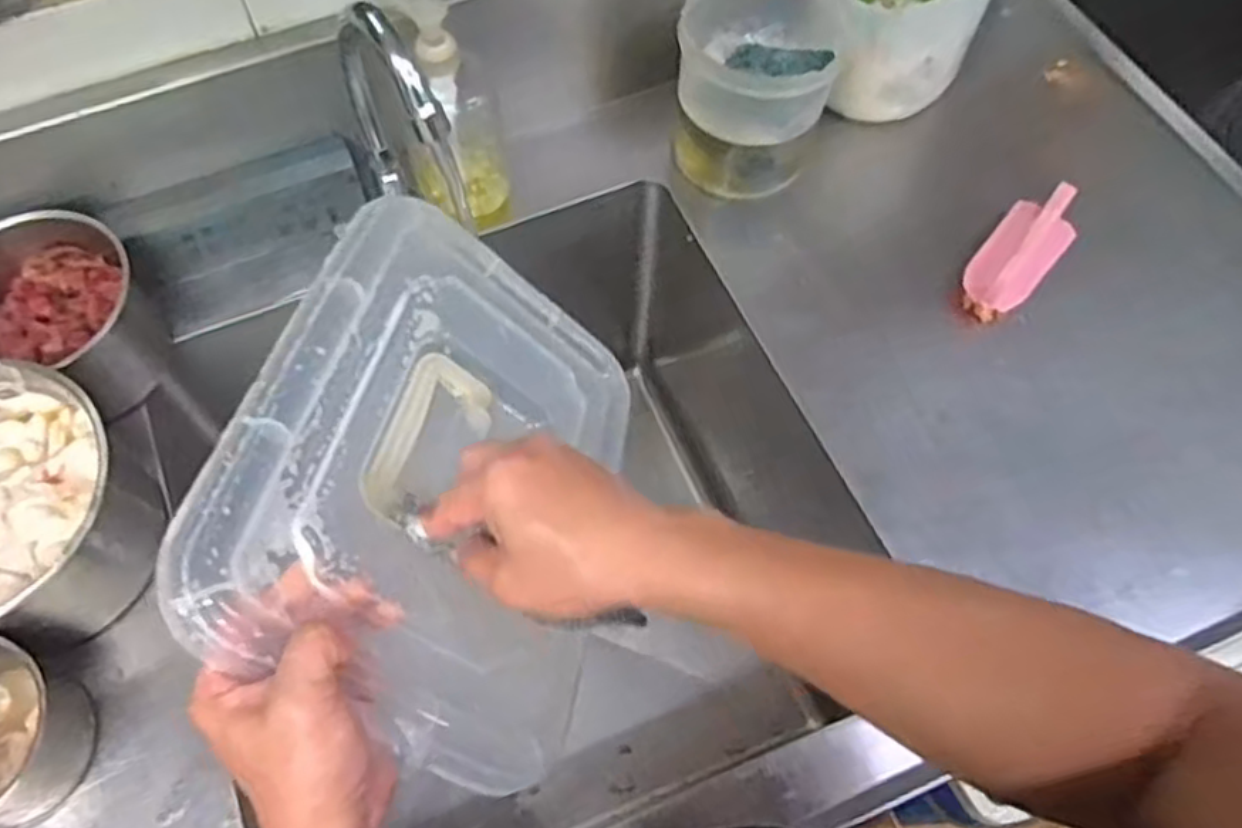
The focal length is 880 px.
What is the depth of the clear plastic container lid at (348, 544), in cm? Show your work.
Opposite edges: (443, 212), (223, 674)
Actual span ≈ 29.9 cm
Span in the image = √((443 - 223)² + (674 - 212)²) = 512 px
Depth = focal length × actual span / span in the image = 880 × 29.9 / 512 = 51.4 cm
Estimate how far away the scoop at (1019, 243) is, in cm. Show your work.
Opposite edges: (1075, 186), (971, 314)
Actual span ≈ 14.3 cm
Span in the image = √((1075 - 971)² + (314 - 186)²) = 165 px
Depth = focal length × actual span / span in the image = 880 × 14.3 / 165 = 76.3 cm
